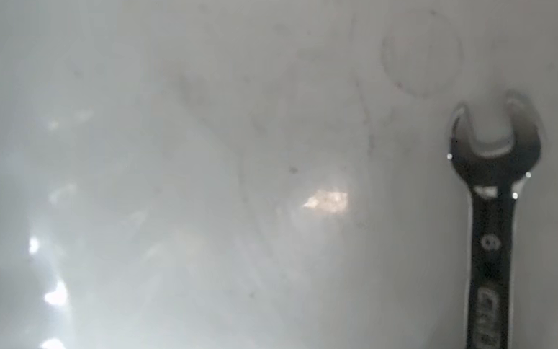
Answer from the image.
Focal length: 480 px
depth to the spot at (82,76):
0.08 meters
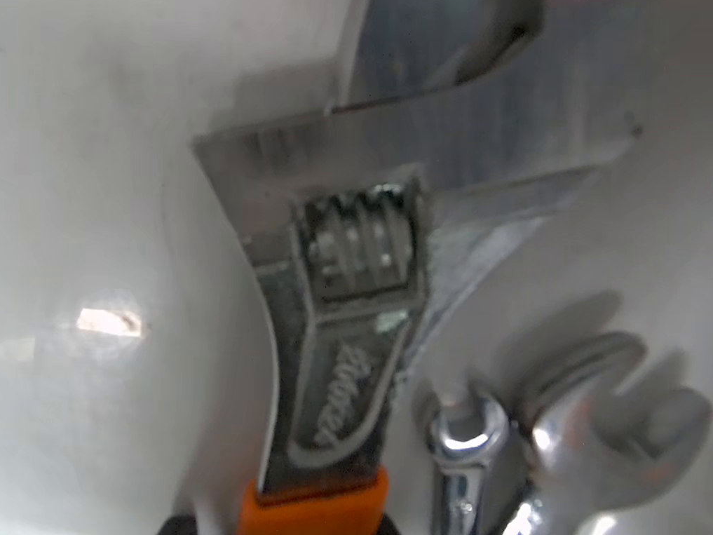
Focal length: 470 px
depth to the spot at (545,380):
0.09 meters
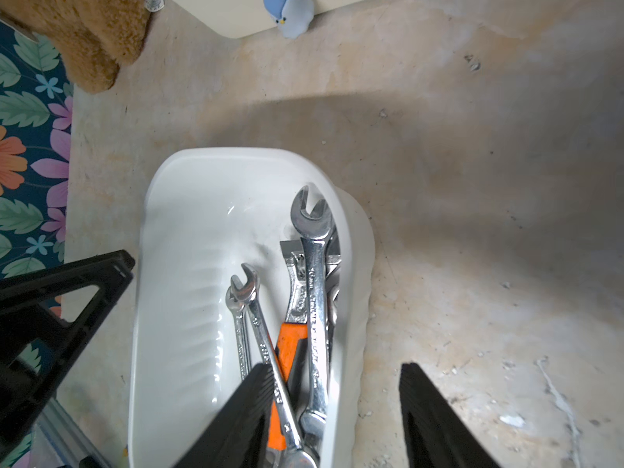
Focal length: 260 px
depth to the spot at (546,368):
0.13 meters
